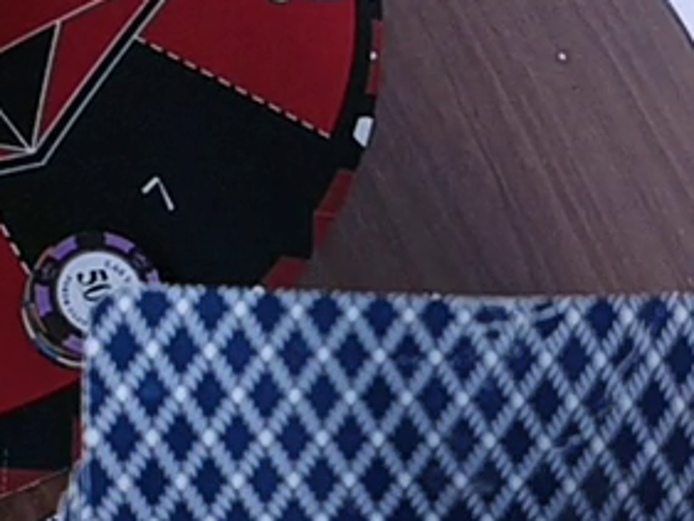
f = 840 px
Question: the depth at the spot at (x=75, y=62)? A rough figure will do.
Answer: Approx. 0.30 m

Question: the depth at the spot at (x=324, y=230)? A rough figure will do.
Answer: Approx. 0.32 m

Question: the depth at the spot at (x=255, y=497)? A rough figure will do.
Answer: Approx. 0.05 m

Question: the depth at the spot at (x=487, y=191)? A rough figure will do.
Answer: Approx. 0.37 m

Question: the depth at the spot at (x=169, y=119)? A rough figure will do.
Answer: Approx. 0.31 m

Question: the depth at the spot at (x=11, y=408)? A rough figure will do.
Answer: Approx. 0.24 m

